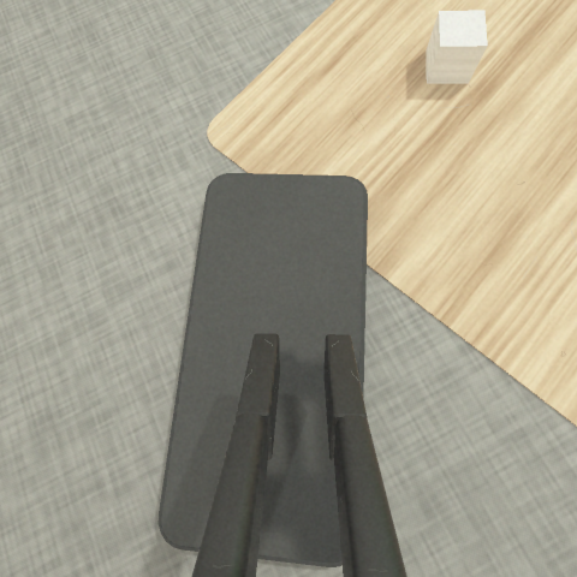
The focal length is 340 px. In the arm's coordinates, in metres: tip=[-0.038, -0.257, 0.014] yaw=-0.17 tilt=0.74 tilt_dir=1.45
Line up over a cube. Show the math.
Cube: pixel (456, 46)
Going straight down, the gripper lands at: (305, 359)
Gap right in the image ≈ 0.063 m
Gap up in the image ≈ 0.130 m
Image right, in the arm's axes = (cos(yaw), sin(yaw)) = (cos(-0.17), sin(-0.17)) = (0.986, -0.169)
Image up, in the arm's axes = (-sin(yaw), cos(yaw)) = (0.169, 0.986)
Move = gap right * image right + gap up * image up = 0.063 * (0.986, -0.169) + 0.130 * (0.169, 0.986) = (0.084, 0.118) m
Goal = tip + move = (-0.038, -0.257) + (0.084, 0.118) = (0.046, -0.139) m
Length of the move = sqrt(0.084^2 + 0.118^2) = 0.145 m
Lined up to begin with (within 0.02 m)? 0.145 >= 0.02, so no
